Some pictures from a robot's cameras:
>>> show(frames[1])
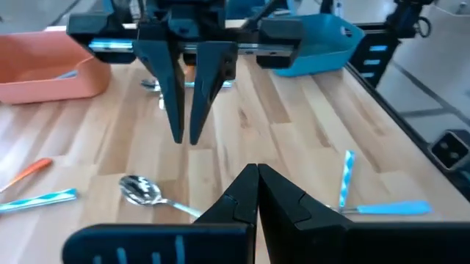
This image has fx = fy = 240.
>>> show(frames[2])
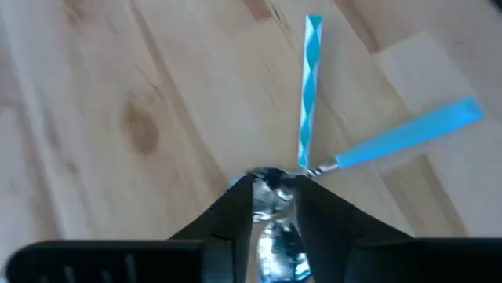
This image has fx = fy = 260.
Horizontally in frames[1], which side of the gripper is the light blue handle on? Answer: Right.
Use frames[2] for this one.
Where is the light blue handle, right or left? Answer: Right.
